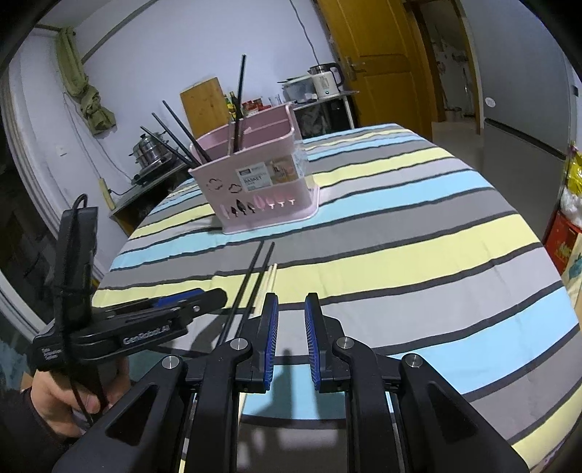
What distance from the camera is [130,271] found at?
35.1 centimetres

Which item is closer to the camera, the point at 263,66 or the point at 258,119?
the point at 258,119

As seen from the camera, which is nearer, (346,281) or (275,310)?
(275,310)

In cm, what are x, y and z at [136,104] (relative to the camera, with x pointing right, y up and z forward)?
(-118.1, 107.5, 117.1)

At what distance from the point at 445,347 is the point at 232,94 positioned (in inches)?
70.14

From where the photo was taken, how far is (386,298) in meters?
0.17

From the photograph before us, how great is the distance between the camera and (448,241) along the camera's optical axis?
0.18 meters

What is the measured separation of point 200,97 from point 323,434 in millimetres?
1816

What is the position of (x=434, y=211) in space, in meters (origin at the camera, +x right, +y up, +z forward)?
(0.162, 0.037, 0.210)

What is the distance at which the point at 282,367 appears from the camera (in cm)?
15.4

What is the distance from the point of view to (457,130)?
6.602ft

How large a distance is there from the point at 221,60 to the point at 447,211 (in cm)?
180.6

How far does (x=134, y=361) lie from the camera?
19.1 cm

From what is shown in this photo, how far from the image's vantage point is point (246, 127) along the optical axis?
0.980ft

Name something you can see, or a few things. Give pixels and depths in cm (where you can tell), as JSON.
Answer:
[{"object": "pink utensil basket", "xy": [262, 182], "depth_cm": 26.3}, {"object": "wooden chopsticks", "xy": [267, 280], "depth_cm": 22.7}, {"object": "steel pot", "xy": [151, 153], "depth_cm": 117.2}, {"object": "yellow door", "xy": [386, 55]}]

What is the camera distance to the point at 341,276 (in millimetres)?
200

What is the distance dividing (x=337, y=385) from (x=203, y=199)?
1.542ft

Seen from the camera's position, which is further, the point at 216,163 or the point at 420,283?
the point at 216,163
